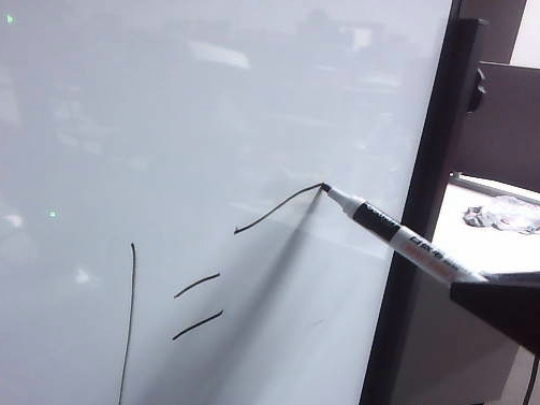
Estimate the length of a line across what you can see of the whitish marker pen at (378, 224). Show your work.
Real size ≈ 10.8 cm
Edge pixels: (323, 189), (465, 281)
Apparent size = √((465 - 323)² + (281 - 189)²) = 169 px
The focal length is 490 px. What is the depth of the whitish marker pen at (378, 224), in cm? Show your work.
Distance from the camera = focal length × real size / apparent size = 490 × 10.8 / 169 = 31.3 cm
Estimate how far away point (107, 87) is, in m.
0.200
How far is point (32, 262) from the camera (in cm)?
20.5
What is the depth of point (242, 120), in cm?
25.6
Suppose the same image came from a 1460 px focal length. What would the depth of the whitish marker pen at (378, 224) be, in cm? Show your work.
Distance from the camera = focal length × real size / apparent size = 1460 × 10.8 / 169 = 93.3 cm
